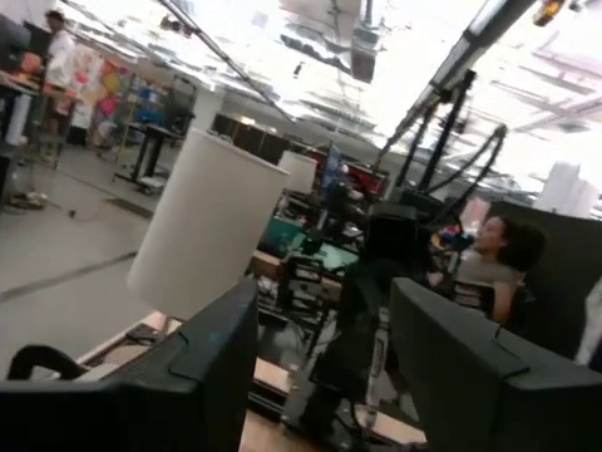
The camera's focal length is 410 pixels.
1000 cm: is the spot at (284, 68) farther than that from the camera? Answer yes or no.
no
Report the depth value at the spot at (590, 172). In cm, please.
439.8 cm
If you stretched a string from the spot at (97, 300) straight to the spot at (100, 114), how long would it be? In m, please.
3.986 m
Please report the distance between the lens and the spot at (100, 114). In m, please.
5.702 m
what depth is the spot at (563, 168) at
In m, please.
4.508 m
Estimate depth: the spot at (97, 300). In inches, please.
104.3 in
